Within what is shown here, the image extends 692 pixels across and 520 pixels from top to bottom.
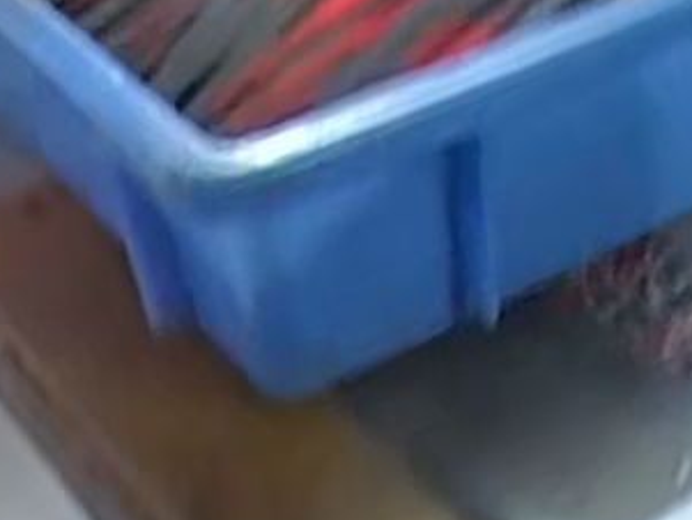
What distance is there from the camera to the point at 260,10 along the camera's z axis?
386 mm

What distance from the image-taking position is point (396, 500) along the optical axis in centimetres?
33.4

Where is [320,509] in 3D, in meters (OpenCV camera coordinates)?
(-0.005, 0.054, 0.336)

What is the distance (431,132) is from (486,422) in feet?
0.240

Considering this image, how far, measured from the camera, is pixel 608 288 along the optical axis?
1.273 feet

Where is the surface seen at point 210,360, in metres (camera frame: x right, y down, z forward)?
(-0.033, 0.024, 0.371)

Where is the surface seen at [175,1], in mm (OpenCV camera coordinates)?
(-46, -71, 407)

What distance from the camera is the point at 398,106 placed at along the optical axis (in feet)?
1.029

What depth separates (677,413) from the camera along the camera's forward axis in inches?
13.79

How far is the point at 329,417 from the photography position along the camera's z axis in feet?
1.171

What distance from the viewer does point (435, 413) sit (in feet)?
1.166

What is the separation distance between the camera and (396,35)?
0.353 metres

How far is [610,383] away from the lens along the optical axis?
0.364 meters
